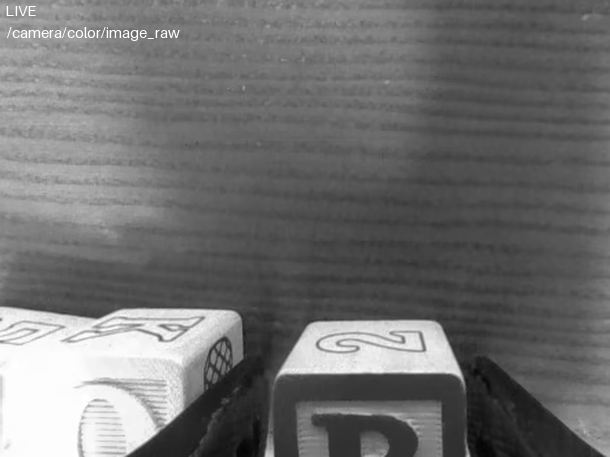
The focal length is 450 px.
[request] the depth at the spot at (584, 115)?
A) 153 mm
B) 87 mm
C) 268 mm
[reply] B)
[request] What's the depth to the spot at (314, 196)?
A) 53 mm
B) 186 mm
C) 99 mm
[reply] C)
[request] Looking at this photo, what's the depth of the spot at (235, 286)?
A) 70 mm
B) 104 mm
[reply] B)
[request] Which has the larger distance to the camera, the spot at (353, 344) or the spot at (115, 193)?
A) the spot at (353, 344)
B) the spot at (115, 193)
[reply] B)
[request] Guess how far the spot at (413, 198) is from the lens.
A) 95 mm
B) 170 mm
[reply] A)
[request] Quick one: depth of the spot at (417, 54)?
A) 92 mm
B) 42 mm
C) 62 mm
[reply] A)
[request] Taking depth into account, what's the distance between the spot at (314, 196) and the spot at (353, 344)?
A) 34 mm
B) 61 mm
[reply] A)
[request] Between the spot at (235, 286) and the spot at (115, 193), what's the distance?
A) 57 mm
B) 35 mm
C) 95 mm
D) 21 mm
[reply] B)
